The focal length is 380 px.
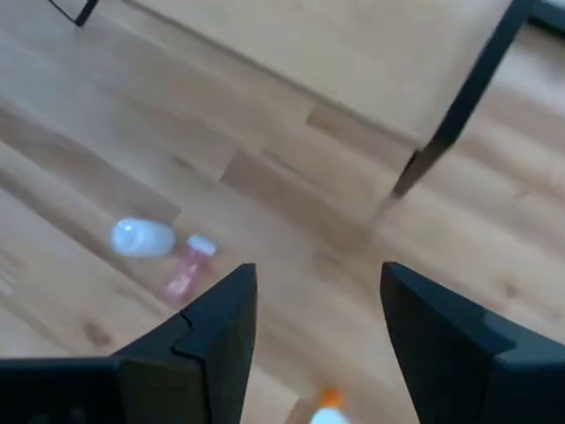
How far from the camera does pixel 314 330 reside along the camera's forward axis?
358mm

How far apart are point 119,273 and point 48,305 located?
0.276 ft

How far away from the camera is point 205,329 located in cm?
6.8

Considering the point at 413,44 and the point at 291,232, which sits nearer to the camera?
the point at 413,44

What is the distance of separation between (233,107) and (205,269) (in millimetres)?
169

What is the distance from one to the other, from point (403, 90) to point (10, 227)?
0.427m

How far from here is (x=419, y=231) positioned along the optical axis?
357mm

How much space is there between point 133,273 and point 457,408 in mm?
372

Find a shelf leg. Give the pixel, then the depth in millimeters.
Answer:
(467,100), 183 millimeters

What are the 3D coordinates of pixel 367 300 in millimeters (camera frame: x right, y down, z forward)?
(80, 83, 355)

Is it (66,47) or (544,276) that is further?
(66,47)

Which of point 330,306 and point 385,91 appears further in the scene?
point 330,306

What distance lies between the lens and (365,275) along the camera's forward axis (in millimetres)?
358

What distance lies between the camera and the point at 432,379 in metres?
0.077

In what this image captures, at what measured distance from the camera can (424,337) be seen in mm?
79

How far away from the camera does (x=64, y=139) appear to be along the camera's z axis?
16.66 inches

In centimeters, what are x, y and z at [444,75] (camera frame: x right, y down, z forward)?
(9.4, -7.9, 21.8)

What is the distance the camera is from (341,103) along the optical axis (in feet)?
0.740
